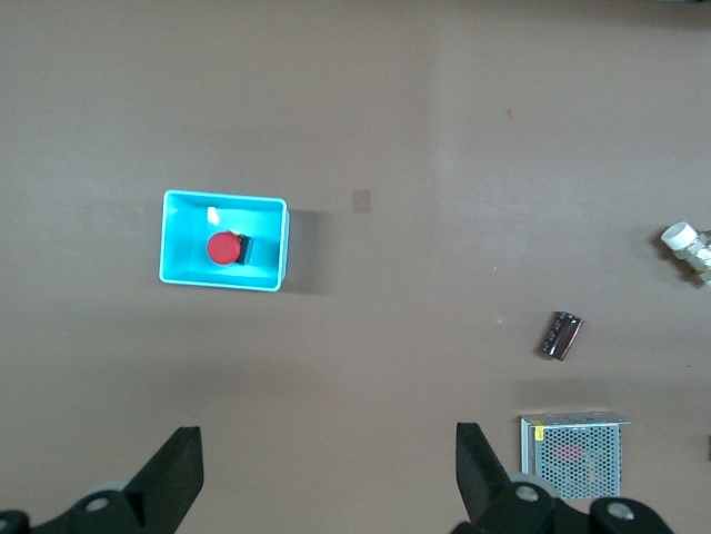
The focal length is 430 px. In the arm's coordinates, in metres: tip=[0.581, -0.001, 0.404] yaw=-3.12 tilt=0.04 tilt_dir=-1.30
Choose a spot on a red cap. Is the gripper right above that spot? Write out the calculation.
Red cap: pixel (223, 245)
Spot straight below the gripper: (354, 301)
Error right in the image ≈ -0.147 m
Error up in the image ≈ 0.078 m
Image right, in the arm's axes = (cos(yaw), sin(yaw)) = (cos(-3.12), sin(-3.12)) = (-1.000, -0.022)
Image up, in the arm's axes = (-sin(yaw), cos(yaw)) = (0.022, -1.000)
Move = error right · image right + error up · image up = -0.147 · (-1.000, -0.022) + 0.078 · (0.022, -1.000) = (0.149, -0.075) m
Target = tip + move = (0.581, -0.001) + (0.149, -0.075) = (0.730, -0.076) m
Distance to move = √(0.149² + (-0.075)²) = 0.167 m
Lined up (within 0.02 m)? 0.167 ≥ 0.02, so no
